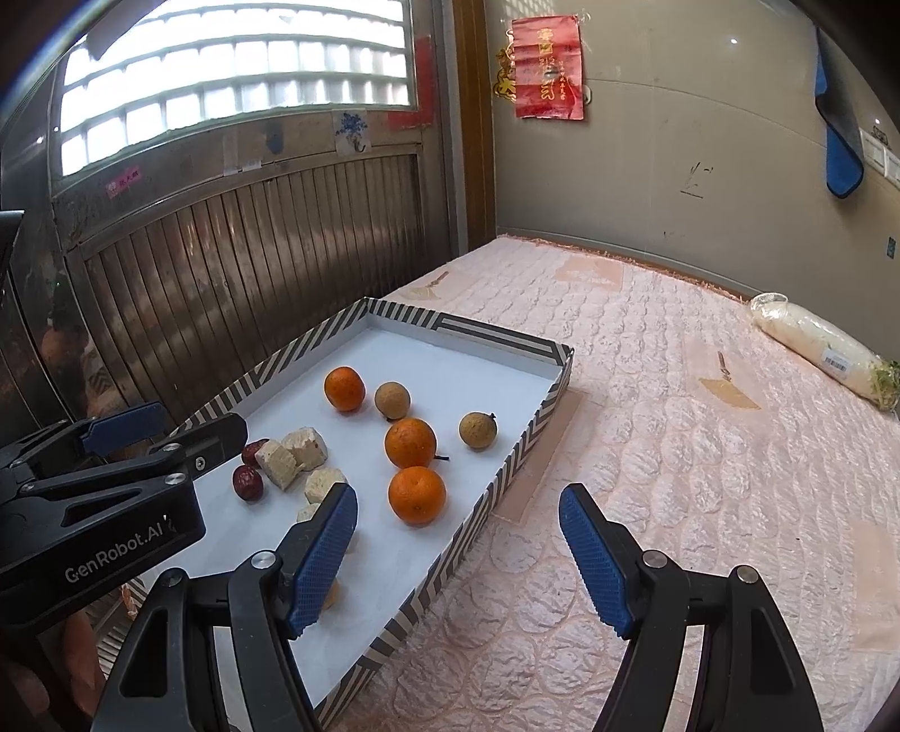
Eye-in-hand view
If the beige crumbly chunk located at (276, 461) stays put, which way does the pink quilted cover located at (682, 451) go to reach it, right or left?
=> left
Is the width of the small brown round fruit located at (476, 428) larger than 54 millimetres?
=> no
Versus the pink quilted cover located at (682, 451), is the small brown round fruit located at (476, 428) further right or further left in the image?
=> left
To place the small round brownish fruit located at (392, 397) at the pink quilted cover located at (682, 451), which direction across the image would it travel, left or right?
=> right
